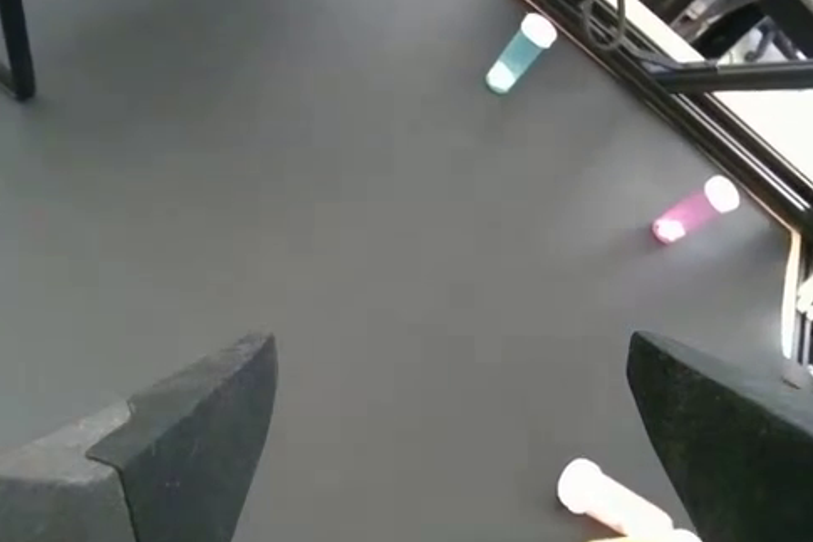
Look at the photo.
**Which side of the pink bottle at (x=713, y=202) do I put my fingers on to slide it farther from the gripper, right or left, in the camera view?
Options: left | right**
left

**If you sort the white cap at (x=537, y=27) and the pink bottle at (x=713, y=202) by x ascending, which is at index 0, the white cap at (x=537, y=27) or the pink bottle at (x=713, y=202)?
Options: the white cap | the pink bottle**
the white cap

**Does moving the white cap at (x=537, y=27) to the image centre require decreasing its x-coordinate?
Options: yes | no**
yes

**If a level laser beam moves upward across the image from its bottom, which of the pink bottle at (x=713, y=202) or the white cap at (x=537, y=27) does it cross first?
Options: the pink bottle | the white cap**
the pink bottle

